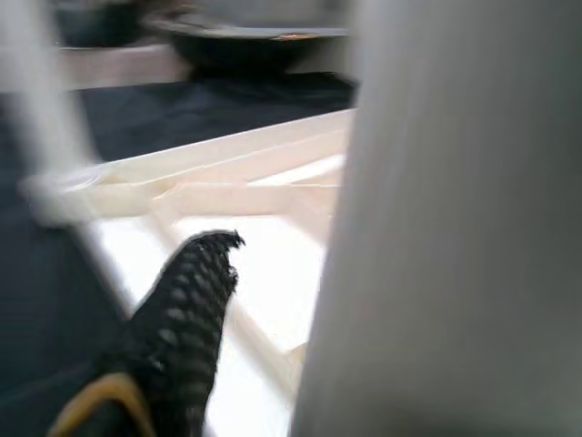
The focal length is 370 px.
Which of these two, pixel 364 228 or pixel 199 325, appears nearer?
pixel 364 228

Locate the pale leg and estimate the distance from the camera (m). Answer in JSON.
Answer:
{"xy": [455, 218], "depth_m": 0.044}

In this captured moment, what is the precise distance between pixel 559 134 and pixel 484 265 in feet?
0.05

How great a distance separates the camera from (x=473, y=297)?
0.147ft

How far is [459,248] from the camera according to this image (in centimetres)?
4.4

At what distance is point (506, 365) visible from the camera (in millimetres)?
45

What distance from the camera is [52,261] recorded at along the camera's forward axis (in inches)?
10.85

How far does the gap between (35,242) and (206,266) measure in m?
0.28

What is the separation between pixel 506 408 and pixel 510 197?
1.07 inches

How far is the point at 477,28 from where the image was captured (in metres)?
0.04

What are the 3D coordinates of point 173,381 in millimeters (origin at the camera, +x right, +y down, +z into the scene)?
(-21, 29, 64)

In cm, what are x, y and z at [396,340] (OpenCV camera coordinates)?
(1.4, 1.7, 4.9)

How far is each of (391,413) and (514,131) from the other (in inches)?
1.59

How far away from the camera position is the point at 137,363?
0.06 m

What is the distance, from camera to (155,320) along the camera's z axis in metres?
0.07

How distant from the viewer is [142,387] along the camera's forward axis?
6.1 centimetres

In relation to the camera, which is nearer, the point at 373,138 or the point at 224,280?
the point at 373,138

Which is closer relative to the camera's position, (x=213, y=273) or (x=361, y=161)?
(x=361, y=161)
